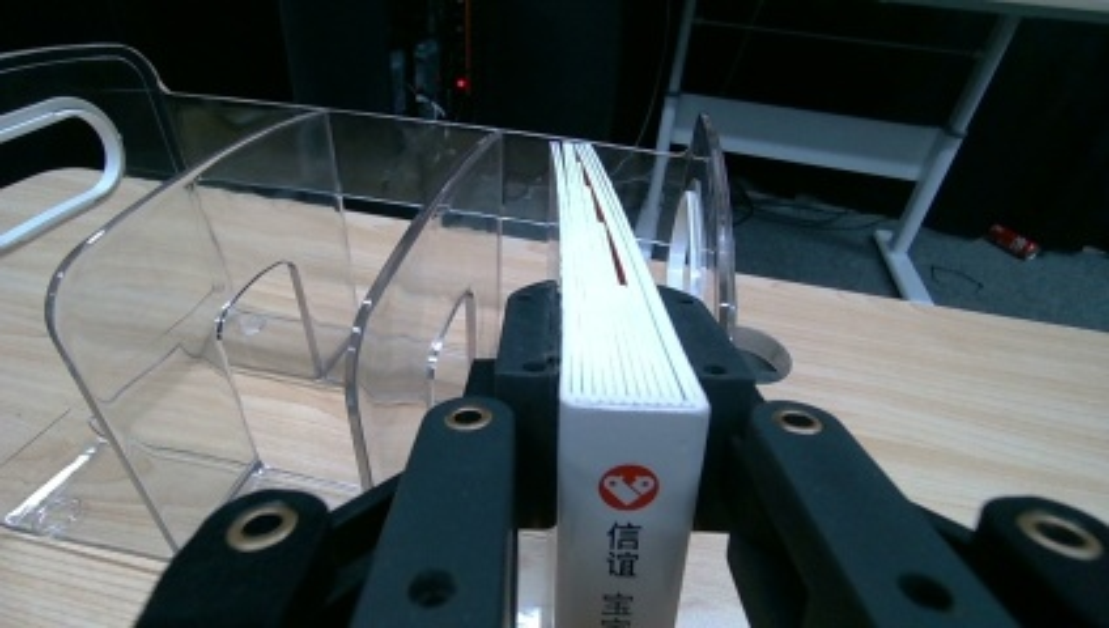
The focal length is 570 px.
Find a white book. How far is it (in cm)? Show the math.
Location: (634, 404)
Opposite edges: (562, 386), (698, 385)
Span in pixels = sqrt((698 - 562)**2 + (386 - 385)**2) = 136 px
Real span ~ 1.7 cm
Depth = focal length * real span / span in pixels = 570 * 1.7 / 136 = 7.1 cm
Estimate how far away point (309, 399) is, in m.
0.277
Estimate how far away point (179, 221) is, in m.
0.174
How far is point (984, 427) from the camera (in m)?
0.287
